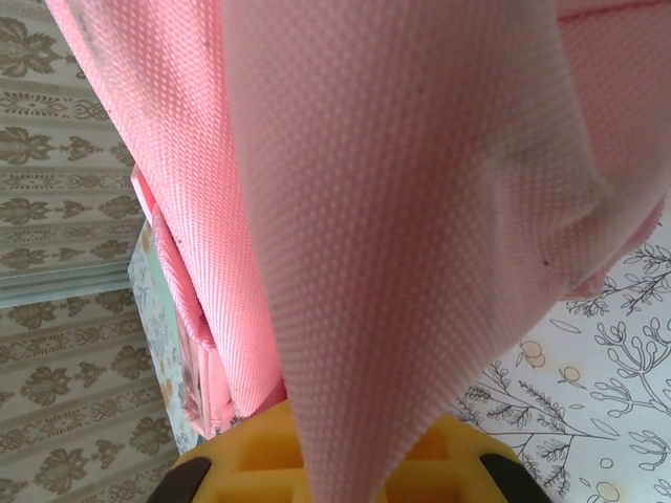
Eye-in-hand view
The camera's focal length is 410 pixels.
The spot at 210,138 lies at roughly 0.076 meters from the camera.
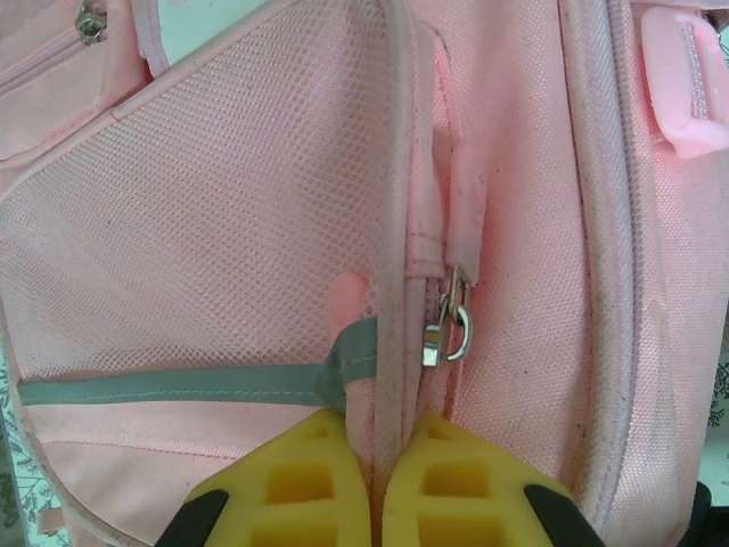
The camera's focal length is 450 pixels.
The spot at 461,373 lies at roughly 0.094 meters from the camera.
